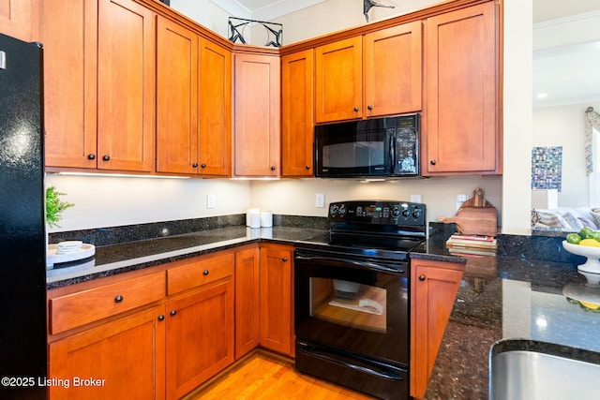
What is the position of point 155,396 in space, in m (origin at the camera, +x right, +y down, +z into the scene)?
(-0.74, 1.00, 1.60)

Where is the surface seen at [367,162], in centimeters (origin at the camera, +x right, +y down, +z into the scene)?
(46, -25, 211)

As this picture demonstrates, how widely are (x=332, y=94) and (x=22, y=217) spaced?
6.28ft

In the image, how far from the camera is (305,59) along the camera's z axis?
241 cm

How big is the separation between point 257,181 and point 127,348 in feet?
6.06

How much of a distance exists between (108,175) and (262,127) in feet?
3.71

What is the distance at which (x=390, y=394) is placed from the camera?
1825mm

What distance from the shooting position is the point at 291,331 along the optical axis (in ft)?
7.18

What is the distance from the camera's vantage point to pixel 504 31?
5.79 ft

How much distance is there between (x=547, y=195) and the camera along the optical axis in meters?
4.48

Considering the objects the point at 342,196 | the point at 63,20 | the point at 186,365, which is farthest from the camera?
the point at 342,196

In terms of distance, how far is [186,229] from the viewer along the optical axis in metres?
2.45

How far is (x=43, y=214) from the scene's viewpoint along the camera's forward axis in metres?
1.02

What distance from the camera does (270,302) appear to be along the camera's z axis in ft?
7.39

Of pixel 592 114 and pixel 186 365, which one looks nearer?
pixel 186 365

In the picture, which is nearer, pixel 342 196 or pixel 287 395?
pixel 287 395

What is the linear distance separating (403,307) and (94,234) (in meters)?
1.86

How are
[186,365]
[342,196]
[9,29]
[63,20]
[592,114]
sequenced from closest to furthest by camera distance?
[9,29] → [63,20] → [186,365] → [342,196] → [592,114]

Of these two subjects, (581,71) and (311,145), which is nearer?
(311,145)

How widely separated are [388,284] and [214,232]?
1386 millimetres

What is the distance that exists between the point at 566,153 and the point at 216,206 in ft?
18.9

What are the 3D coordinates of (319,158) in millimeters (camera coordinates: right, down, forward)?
(141, -303, 2312)

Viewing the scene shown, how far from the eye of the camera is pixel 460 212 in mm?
2098
